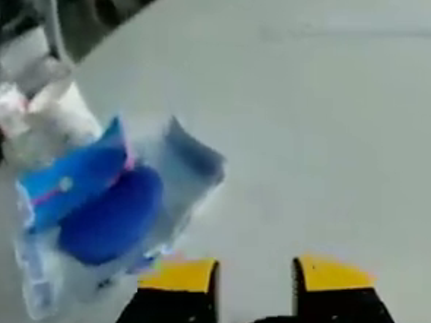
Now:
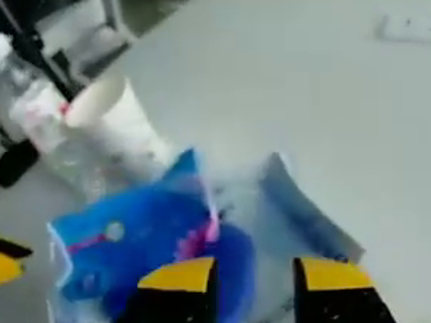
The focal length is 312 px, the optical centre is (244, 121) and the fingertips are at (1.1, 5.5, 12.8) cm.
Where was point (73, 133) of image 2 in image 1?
[34, 120]
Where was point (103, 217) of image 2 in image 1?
[56, 173]
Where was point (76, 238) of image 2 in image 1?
[38, 192]
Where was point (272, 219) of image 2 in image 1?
[172, 159]
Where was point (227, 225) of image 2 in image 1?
[143, 167]
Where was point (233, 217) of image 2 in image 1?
[147, 161]
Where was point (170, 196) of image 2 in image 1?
[102, 152]
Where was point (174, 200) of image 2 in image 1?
[105, 155]
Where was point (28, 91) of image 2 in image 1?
out of view
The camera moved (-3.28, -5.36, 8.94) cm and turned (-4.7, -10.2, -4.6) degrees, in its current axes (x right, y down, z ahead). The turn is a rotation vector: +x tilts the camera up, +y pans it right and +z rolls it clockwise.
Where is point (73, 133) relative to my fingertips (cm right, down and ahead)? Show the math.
In image 1: (34, 120)
Lens distortion: too large to triangulate
Depth by eye: about 22.8 cm
Right of the camera: about -14.0 cm
Down from the camera: about 1.0 cm
From the fingertips = (right, down, depth) - fingertips = (-14.0, 1.0, 22.8) - (1.1, 5.5, 12.8) = (-15.1, -4.5, 10.0) cm
If I closed now, would that point be between the fingertips? no
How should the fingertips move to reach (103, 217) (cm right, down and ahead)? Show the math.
In image 1: (56, 173)
Lens distortion: large, but it has little effect on this depth
Without the rotation = (56, 173) rotated by (4.7, 10.2, 4.6) degrees = (124, 132)
Parallax in y = 132 - 217 = -85 px
Pixels from centre = 132 - 121 = 11 px
Depth = (focal length * move down - pixels from centre * move ahead) / parallax = (312 * (-5.36) - 11 * 8.94) / (-85) = (-1672.32 - 98.34) / (-85) = -1770.66 / (-85) = 20.8 cm
Right of the camera: about -10.6 cm
Down from the camera: about 7.2 cm
From the fingertips = (right, down, depth) - fingertips = (-10.6, 7.2, 20.8) - (1.1, 5.5, 12.8) = (-11.7, 1.7, 8.0) cm
If I closed now, would that point be between the fingertips? no
